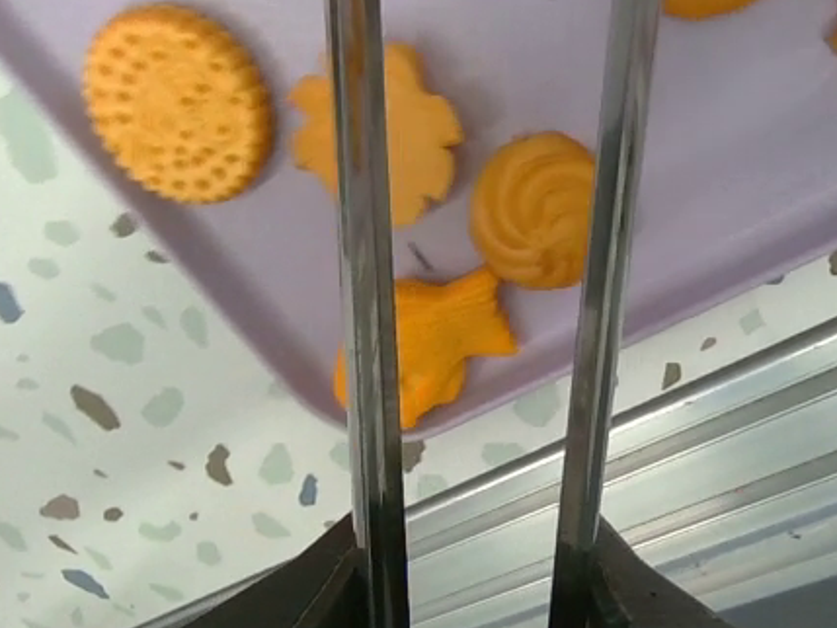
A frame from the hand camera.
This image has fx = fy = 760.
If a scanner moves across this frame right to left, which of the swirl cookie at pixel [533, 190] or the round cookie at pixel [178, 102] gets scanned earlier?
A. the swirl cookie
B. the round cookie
A
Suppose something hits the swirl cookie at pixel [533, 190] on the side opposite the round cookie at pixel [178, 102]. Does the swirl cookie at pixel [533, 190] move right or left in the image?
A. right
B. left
B
